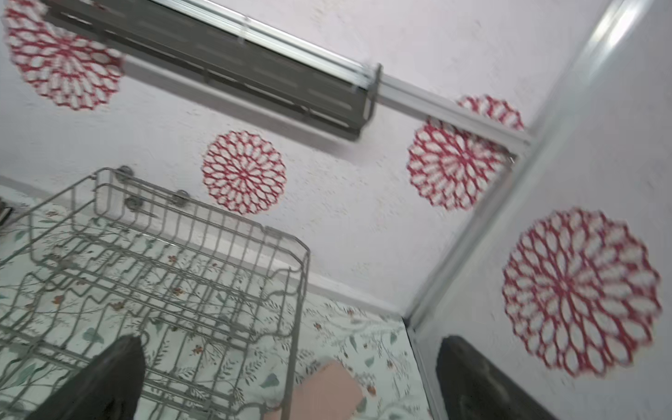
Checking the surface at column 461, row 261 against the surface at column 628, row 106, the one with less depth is the surface at column 628, row 106.
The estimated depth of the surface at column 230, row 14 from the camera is 16.8in.
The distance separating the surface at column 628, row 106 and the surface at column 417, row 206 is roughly 12.6in.
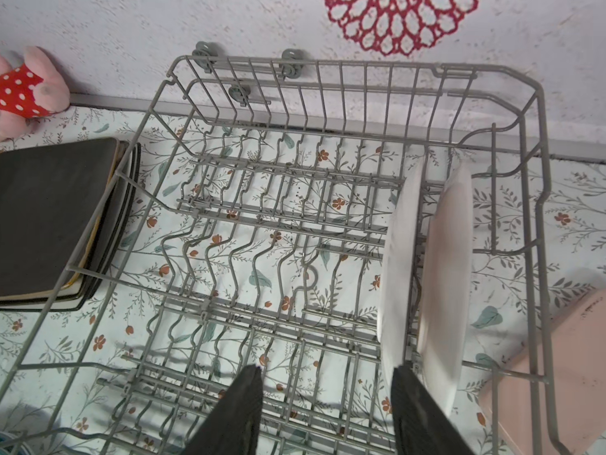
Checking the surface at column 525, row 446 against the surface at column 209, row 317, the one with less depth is the surface at column 525, row 446.
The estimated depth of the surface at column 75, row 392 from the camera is 13.6in.
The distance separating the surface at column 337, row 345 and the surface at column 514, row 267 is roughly 8.2in.
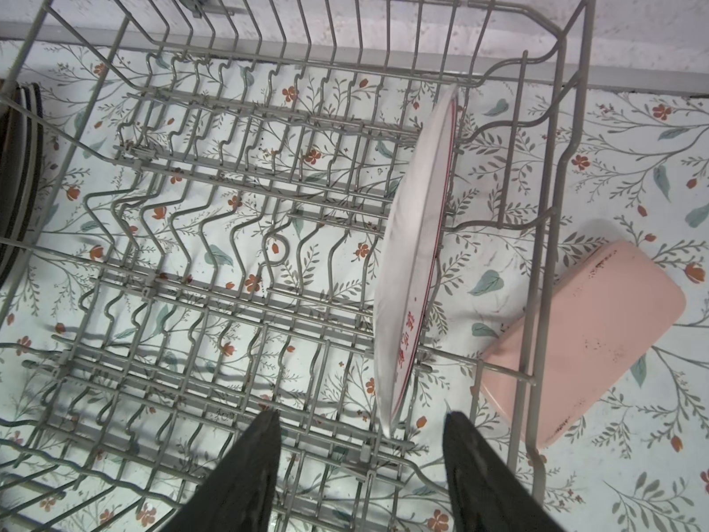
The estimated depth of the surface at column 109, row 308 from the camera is 11.7in.
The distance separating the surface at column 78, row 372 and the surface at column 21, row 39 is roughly 16.1in.
